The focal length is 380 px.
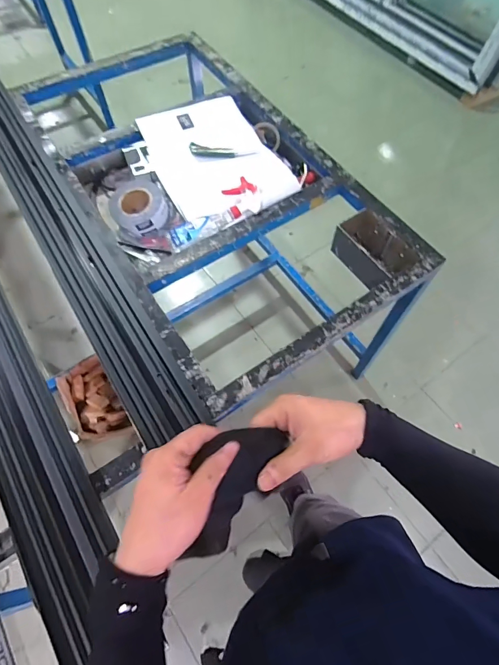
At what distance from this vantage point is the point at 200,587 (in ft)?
4.344

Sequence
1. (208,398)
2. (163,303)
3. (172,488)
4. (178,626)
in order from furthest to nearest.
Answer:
(163,303) > (178,626) > (208,398) > (172,488)

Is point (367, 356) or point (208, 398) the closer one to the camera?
point (208, 398)

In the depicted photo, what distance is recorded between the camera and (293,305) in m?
1.801

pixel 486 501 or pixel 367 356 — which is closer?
pixel 486 501

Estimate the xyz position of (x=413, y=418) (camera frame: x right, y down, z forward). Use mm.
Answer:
(699, 363, 1616)

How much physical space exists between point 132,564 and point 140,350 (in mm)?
482

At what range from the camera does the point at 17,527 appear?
62.5 centimetres

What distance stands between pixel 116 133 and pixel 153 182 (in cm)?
19.9

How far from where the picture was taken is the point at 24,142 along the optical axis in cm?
104.5

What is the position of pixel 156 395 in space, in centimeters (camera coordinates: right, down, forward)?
(-17.2, 11.7, 73.1)

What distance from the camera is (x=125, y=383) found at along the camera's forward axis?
0.740 m

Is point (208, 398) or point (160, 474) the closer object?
point (160, 474)

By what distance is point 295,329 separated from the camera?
1.723 meters

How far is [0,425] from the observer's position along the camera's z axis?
0.704 meters

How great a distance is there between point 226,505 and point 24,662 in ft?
2.463

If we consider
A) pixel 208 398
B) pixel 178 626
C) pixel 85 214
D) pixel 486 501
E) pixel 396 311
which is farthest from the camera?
pixel 178 626

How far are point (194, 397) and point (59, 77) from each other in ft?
3.897

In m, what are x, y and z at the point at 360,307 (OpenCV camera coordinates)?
(0.245, -0.057, 0.838)

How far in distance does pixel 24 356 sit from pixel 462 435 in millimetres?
1574

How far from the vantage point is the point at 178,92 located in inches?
96.81

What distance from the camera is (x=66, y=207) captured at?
3.096 feet

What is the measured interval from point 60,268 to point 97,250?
8.9cm
